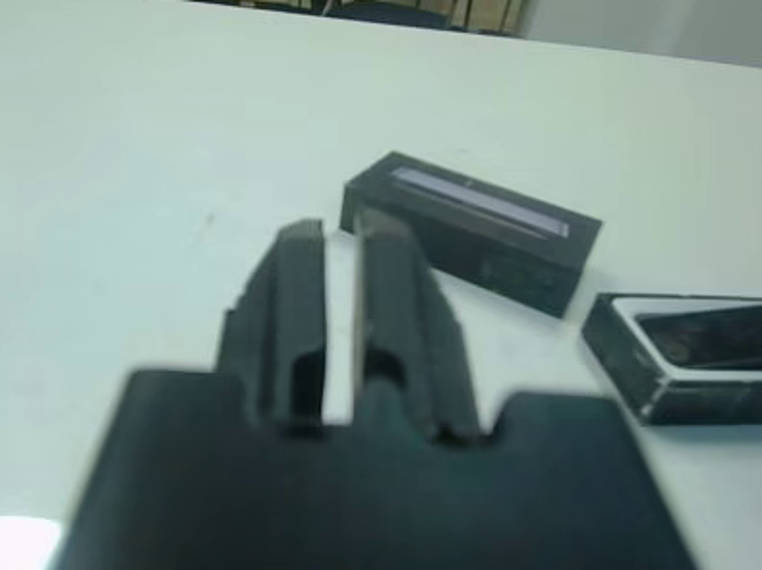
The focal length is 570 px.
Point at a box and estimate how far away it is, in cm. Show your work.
Position in the image: (513, 244)
Opposite edges: (354, 180), (581, 270)
Span in the image = √((581 - 354)² + (270 - 180)²) = 244 px
Actual span ≈ 10.7 cm
Depth = focal length · actual span / span in the image = 570 · 10.7 / 244 = 25.0 cm
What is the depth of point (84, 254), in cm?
25.4
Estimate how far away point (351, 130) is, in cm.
39.7
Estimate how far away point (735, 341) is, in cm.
21.4
